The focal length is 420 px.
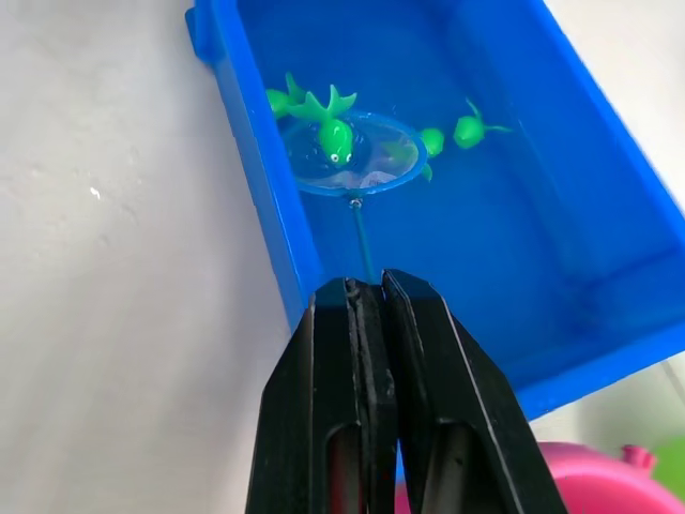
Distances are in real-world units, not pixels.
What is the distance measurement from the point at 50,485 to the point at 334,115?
200 mm

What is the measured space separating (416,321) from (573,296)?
20.3 centimetres

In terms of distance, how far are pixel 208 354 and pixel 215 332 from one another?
0.036 feet

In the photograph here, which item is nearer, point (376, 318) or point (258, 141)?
point (376, 318)

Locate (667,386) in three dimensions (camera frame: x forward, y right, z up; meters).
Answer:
(0.244, 0.192, -0.078)

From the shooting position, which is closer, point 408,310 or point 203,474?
point 408,310

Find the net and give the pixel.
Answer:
(355, 159)

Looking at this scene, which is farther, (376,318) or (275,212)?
(275,212)

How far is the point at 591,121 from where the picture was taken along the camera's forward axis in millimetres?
214

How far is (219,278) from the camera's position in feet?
0.69

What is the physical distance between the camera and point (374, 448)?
6.1 cm

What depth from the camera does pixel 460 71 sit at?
26.7 centimetres

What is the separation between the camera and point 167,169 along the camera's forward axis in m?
0.23

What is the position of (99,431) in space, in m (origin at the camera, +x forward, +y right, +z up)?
(0.174, -0.102, -0.074)

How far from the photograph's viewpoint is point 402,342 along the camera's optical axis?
0.225 feet

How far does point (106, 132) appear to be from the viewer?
0.744ft

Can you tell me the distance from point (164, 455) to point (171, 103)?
0.19 m

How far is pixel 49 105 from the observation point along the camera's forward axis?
0.744 feet
